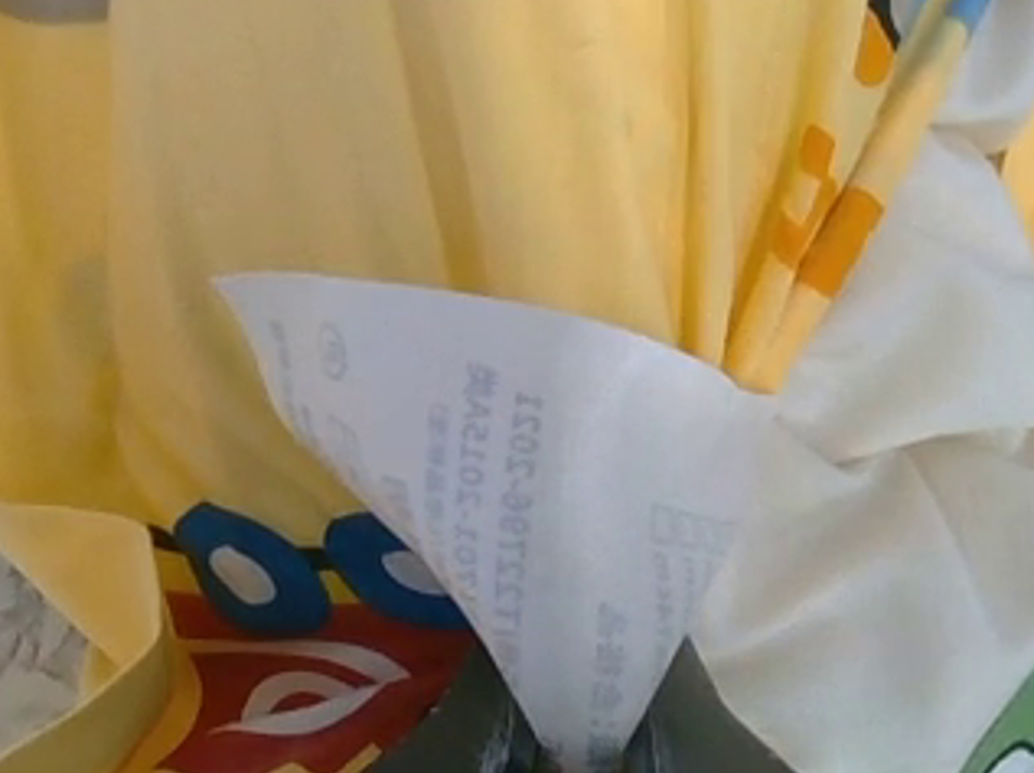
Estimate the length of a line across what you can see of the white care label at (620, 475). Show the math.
Actual size ≈ 3.2 cm
Edges: (439, 577), (757, 398)
Apparent size = √((757 - 439)² + (577 - 398)²) = 365 px
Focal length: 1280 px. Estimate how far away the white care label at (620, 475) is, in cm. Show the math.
Distance = focal length × actual size / apparent size = 1280 × 3.2 / 365 = 11.2 cm
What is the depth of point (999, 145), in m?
0.161
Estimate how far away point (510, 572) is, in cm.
10.4
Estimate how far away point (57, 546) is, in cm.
14.5
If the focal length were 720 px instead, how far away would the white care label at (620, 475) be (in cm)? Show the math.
Distance = focal length × actual size / apparent size = 720 × 3.2 / 365 = 6.3 cm
